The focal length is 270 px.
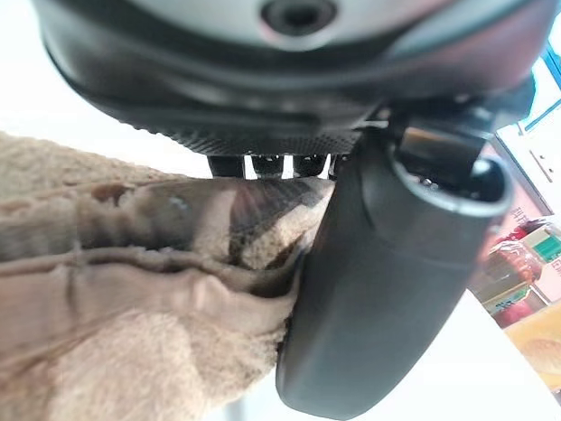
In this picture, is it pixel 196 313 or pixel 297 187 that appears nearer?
pixel 196 313

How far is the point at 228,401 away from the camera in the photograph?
0.084 metres

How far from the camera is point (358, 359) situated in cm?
7.6

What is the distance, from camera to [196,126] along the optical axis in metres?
0.065

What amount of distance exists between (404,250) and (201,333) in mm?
56

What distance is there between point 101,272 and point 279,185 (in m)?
0.057

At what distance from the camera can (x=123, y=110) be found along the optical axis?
6.1 cm

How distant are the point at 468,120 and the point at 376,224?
2.8 cm

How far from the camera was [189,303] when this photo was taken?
6.9 centimetres

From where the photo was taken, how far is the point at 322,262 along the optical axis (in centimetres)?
7.5

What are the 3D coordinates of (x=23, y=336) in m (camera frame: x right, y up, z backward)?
(-0.052, -0.026, -0.056)

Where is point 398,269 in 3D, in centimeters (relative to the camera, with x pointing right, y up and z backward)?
(2.8, -1.4, -6.2)

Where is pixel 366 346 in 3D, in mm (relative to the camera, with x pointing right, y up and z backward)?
(24, -38, -73)

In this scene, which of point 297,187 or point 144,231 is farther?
point 297,187

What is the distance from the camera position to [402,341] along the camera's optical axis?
0.070 metres

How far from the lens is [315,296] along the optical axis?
0.252ft

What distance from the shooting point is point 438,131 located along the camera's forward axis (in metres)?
0.056

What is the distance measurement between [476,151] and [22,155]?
0.108 meters

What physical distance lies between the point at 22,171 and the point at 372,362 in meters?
0.105
